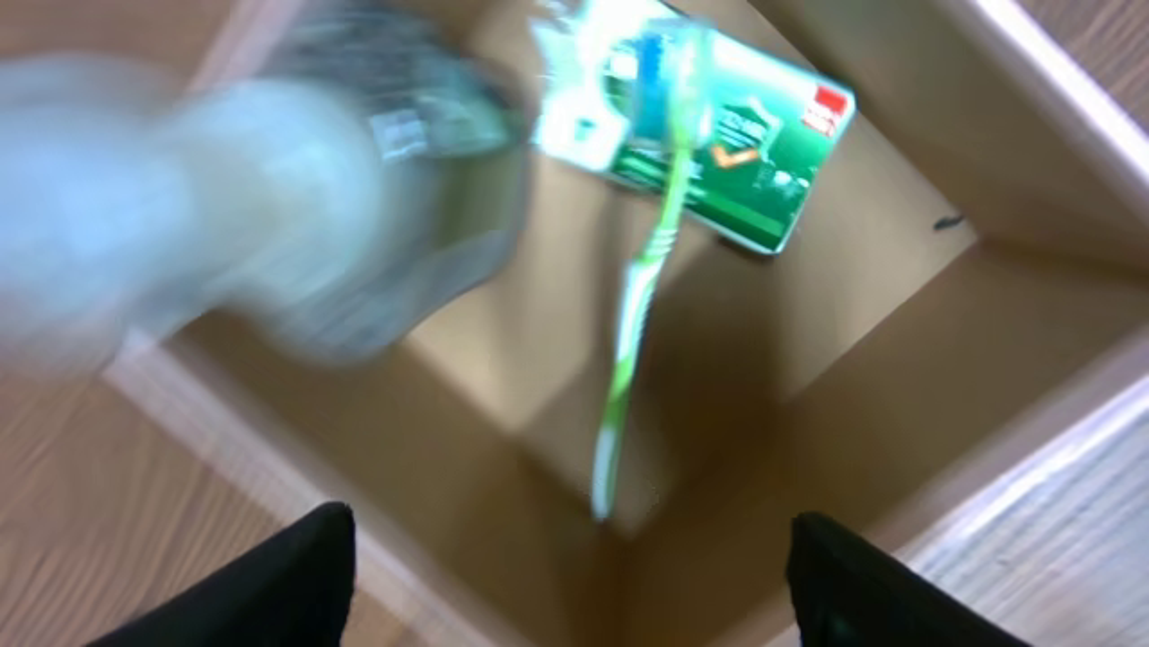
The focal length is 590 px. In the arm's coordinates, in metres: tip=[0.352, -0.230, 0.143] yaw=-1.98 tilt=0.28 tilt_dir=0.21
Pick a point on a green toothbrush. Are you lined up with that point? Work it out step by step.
Green toothbrush: pixel (675, 45)
Going straight down, the gripper lands at: (629, 337)
Error right in the image ≈ 0.012 m
Error up in the image ≈ 0.097 m
Image right, in the arm's axes = (cos(yaw), sin(yaw)) = (cos(-1.98), sin(-1.98)) = (-0.398, -0.917)
Image up, in the arm's axes = (-sin(yaw), cos(yaw)) = (0.917, -0.398)
Move = error right * image right + error up * image up = 0.012 * (-0.398, -0.917) + 0.097 * (0.917, -0.398) = (0.084, -0.050) m
Target = tip + move = (0.352, -0.230) + (0.084, -0.050) = (0.436, -0.280) m
Length of the move = sqrt(0.084^2 + (-0.050)^2) = 0.098 m
Lined up (within 0.02 m)? 0.098 >= 0.02, so no
